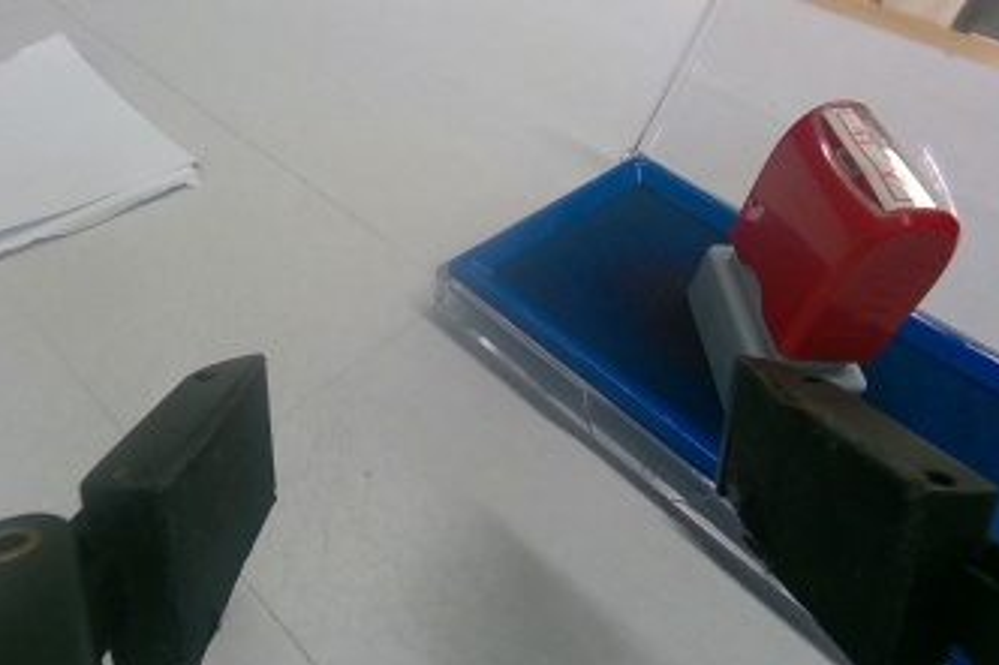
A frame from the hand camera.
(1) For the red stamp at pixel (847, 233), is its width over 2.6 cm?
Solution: Yes
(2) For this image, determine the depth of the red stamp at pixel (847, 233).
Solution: 11.4 cm
